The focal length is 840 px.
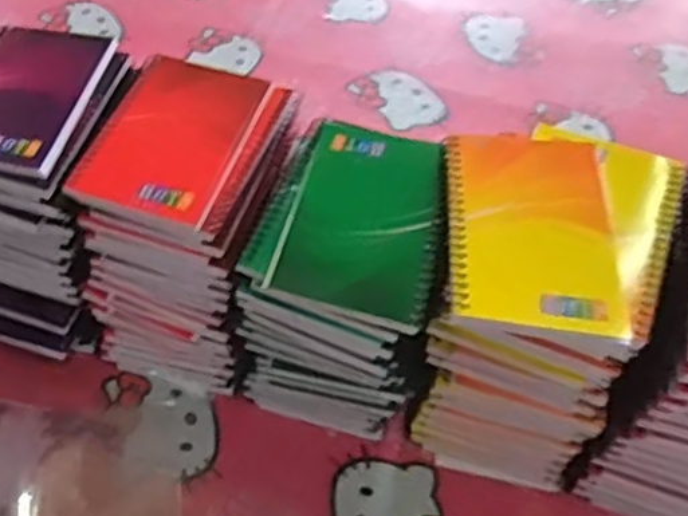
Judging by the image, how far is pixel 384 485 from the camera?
0.537 metres

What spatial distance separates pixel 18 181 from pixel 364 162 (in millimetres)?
200

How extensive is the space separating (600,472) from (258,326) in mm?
217

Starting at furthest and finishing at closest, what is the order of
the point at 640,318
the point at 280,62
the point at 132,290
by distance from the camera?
1. the point at 280,62
2. the point at 132,290
3. the point at 640,318

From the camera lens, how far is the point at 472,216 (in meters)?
0.455

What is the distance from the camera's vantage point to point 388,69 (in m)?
0.800

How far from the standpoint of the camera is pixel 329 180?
480 mm

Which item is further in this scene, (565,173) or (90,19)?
(90,19)

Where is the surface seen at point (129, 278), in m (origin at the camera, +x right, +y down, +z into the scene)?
(-0.130, 0.013, 0.496)

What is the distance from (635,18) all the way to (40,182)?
667 millimetres

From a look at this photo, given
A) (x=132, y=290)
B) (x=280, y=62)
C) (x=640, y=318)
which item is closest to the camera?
(x=640, y=318)

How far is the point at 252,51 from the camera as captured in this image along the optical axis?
0.803 metres

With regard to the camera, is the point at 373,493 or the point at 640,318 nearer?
the point at 640,318

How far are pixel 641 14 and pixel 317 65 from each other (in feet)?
1.129

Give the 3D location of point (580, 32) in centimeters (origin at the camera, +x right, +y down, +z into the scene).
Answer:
(22.8, -22.3, 87.0)

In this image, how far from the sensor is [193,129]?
495 millimetres

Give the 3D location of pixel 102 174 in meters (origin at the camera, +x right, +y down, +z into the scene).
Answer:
(-0.136, -0.047, 0.456)

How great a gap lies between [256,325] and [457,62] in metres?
0.448

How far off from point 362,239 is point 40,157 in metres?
0.187

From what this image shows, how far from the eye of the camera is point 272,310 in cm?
45.6

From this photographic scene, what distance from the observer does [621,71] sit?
2.750 feet

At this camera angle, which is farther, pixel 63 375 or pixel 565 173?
pixel 63 375

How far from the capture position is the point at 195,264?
0.466 m
